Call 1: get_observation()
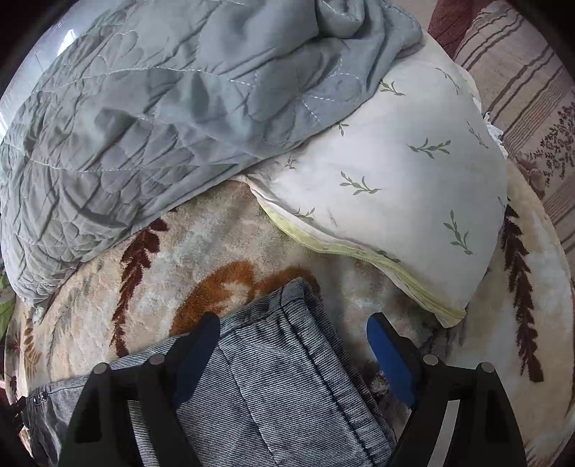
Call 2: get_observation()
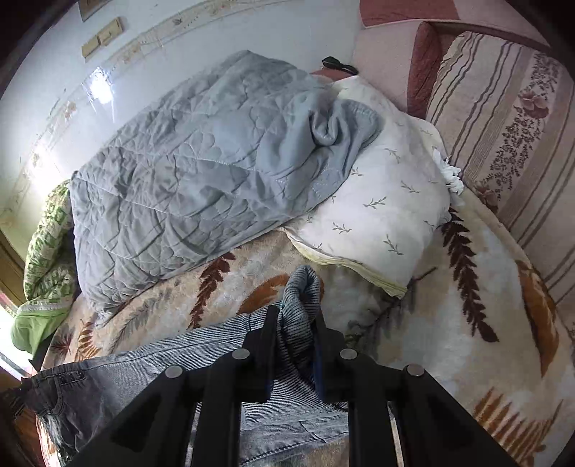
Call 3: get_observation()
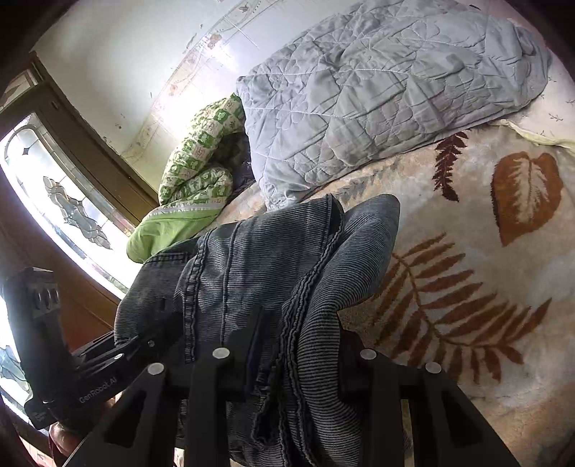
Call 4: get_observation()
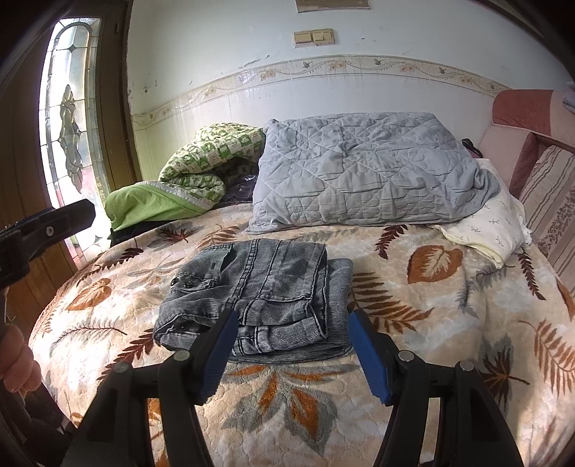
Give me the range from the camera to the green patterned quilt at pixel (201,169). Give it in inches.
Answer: ~25.3 inches.
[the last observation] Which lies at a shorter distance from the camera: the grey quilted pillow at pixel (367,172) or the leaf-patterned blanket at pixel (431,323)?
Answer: The leaf-patterned blanket.
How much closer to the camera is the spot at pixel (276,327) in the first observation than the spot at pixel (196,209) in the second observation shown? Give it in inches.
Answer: 5.6 inches.
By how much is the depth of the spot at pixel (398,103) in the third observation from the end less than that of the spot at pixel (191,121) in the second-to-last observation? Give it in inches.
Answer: 10.1 inches.
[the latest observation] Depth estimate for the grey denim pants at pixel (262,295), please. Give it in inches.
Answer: ~10.4 inches.
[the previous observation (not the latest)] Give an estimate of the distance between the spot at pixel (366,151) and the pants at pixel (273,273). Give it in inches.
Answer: ~10.2 inches.
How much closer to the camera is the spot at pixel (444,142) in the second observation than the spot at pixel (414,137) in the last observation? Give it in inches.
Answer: 6.5 inches.
